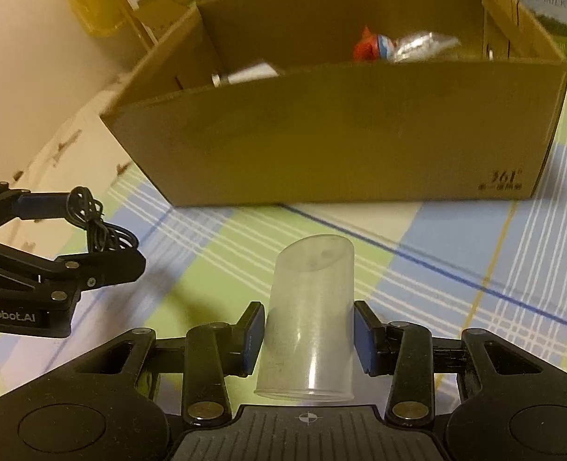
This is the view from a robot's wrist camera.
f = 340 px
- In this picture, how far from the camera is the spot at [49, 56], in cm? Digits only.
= 110.9
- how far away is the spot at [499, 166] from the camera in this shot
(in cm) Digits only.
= 20.4
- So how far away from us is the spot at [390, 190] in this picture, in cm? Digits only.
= 25.1
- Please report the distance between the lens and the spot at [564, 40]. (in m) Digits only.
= 0.262
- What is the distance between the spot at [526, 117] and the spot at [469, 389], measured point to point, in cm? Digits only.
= 17.6
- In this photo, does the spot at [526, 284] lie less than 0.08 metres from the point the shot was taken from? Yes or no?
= no
